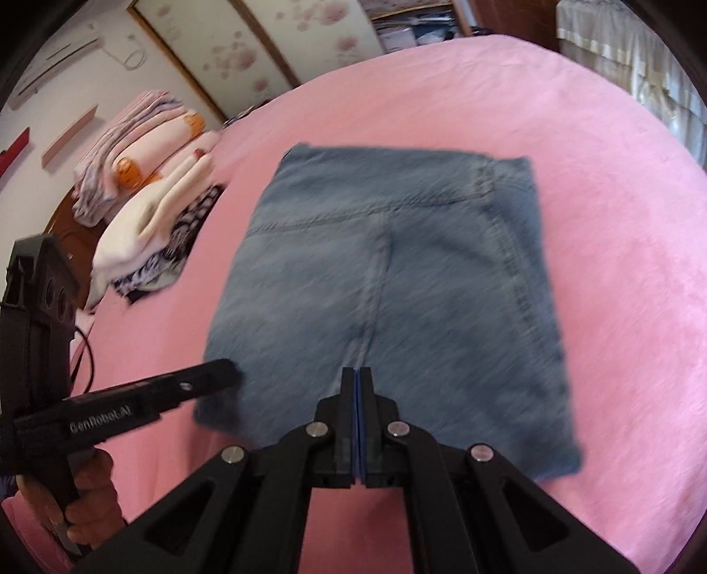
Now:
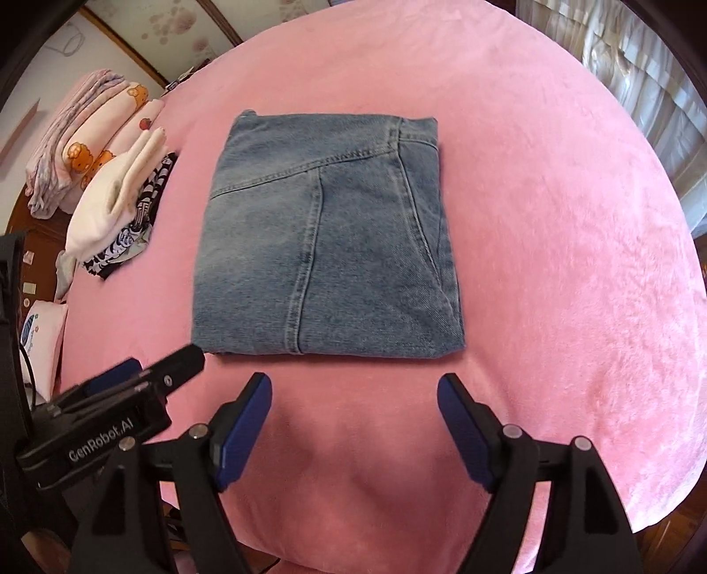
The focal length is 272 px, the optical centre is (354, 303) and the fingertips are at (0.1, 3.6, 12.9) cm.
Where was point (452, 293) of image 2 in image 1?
[563, 398]
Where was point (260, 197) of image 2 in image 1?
[306, 242]
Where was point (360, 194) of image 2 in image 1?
[442, 251]
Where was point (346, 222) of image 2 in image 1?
[421, 288]
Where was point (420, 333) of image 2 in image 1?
[519, 456]
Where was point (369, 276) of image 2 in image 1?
[450, 369]
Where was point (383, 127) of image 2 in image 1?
[467, 166]
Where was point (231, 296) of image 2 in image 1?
[248, 368]
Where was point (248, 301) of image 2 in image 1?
[269, 380]
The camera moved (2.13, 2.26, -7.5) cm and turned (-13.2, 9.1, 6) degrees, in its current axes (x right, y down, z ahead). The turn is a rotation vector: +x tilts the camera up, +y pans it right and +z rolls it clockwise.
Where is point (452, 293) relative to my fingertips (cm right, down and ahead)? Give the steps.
In image 1: (563, 398)
Lens distortion: too large to triangulate
Estimated depth: about 21.4 cm
Right of the camera: about 8.1 cm
Down from the camera: about -0.8 cm
From the fingertips = (right, down, depth) - fingertips = (8.1, -0.8, 21.4) - (0.1, 3.6, 12.9) = (8.0, -4.4, 8.5) cm
Between the fingers? no
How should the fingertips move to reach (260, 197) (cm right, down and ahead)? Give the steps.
In image 1: (306, 242)
Lens distortion: too large to triangulate
Estimated depth: about 28.4 cm
Right of the camera: about -10.8 cm
Down from the camera: about -12.2 cm
From the fingertips = (right, down, depth) - fingertips = (-10.8, -12.2, 28.4) - (0.1, 3.6, 12.9) = (-10.9, -15.8, 15.5) cm
Between the fingers? no
